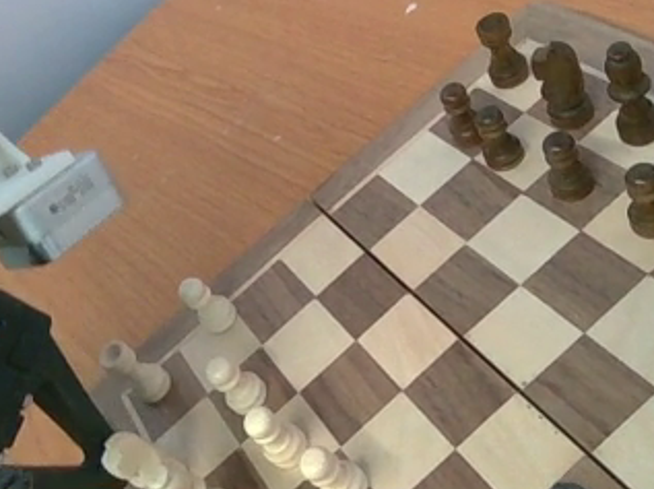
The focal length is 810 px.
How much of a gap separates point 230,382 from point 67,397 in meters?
0.060

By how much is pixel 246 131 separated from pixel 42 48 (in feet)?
0.841

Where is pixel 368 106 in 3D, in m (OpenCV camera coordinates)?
(0.021, -0.073, 0.429)

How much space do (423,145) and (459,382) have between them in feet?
0.386

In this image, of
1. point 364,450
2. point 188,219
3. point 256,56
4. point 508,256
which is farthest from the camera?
point 256,56

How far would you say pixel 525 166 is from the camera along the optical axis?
1.074 ft

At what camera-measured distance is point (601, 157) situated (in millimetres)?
313

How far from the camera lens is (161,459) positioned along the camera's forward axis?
0.278 metres

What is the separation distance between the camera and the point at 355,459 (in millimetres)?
285

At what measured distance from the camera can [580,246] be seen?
0.294m

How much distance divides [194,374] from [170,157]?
18.2cm

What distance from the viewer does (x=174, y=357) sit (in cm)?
34.9

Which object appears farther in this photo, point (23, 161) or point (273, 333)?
point (273, 333)

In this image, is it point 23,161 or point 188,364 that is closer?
point 23,161

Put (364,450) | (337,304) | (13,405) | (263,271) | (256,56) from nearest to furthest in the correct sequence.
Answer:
(13,405) < (364,450) < (337,304) < (263,271) < (256,56)

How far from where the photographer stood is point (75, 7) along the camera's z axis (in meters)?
0.627

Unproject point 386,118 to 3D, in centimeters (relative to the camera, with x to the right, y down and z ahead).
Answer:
(3.0, -6.5, 41.7)

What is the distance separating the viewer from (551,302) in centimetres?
28.6

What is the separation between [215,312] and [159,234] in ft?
0.389

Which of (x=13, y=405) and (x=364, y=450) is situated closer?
(x=13, y=405)

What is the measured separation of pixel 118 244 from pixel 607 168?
0.269 meters

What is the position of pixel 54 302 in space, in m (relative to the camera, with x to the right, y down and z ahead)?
(-0.155, 0.033, 0.451)

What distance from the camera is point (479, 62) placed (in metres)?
0.374
